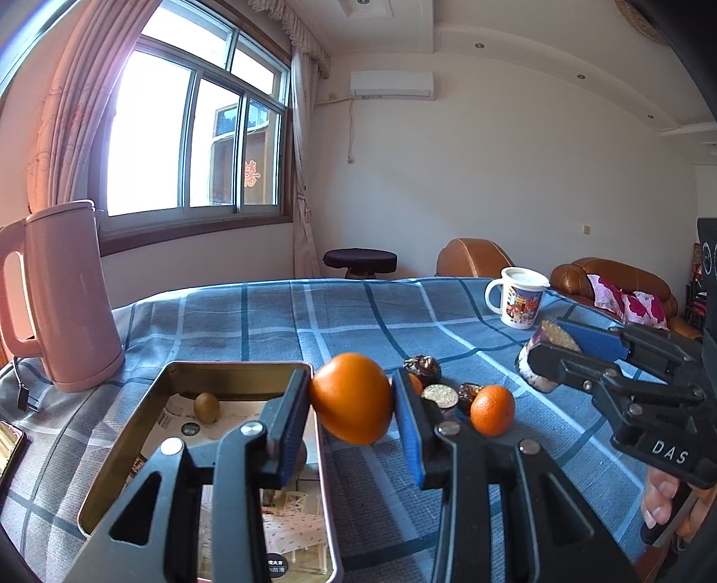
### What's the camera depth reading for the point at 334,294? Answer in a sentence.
That's 452 millimeters.

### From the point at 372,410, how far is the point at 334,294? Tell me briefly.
358 millimeters

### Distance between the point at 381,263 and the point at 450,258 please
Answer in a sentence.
I get 572 millimeters.

